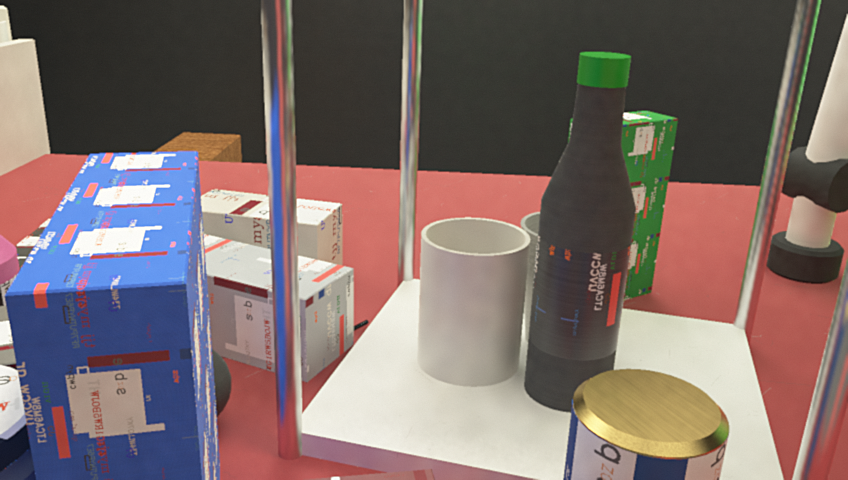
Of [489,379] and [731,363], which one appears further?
[731,363]

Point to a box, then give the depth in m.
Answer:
[119, 327], 0.248 m

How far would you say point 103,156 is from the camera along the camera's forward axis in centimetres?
38.9

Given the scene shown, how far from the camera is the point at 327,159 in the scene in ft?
10.696

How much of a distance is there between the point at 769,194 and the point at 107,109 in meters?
3.109

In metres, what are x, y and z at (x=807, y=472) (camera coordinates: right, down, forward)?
(0.197, 0.119, 0.394)

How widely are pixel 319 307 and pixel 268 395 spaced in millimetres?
72

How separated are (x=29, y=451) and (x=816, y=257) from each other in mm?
720

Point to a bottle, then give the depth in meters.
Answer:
[583,242], 0.471 meters

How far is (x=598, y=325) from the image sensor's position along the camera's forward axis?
0.491 meters

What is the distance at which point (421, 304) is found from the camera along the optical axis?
1.792ft

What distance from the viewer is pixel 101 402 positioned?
256mm

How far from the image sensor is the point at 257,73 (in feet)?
10.308

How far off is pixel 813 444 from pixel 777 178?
10.42 inches

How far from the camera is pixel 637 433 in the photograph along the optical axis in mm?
311

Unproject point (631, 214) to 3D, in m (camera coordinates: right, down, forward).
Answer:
(0.129, -0.016, 0.475)

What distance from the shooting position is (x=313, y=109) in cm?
318.7

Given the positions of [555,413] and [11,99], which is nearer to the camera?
[555,413]
